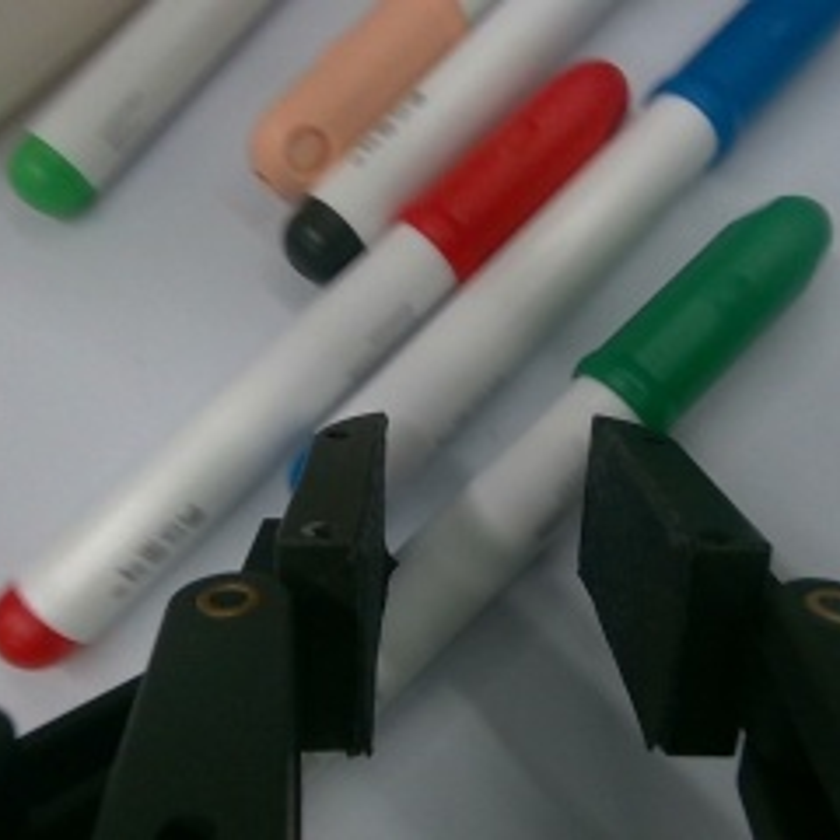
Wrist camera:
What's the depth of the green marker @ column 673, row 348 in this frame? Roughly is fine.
11 centimetres.
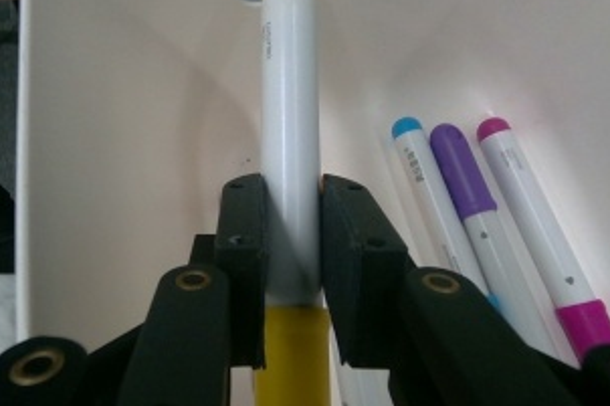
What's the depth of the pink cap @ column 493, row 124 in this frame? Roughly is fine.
21 centimetres.
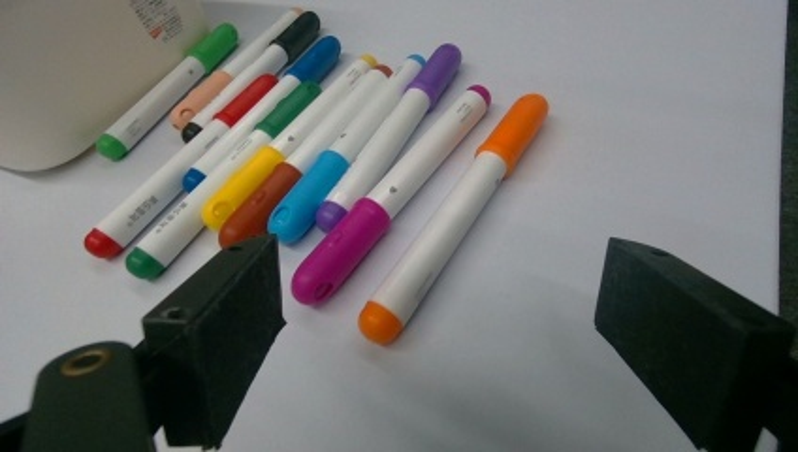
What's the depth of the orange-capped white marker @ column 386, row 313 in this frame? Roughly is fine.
14 centimetres.
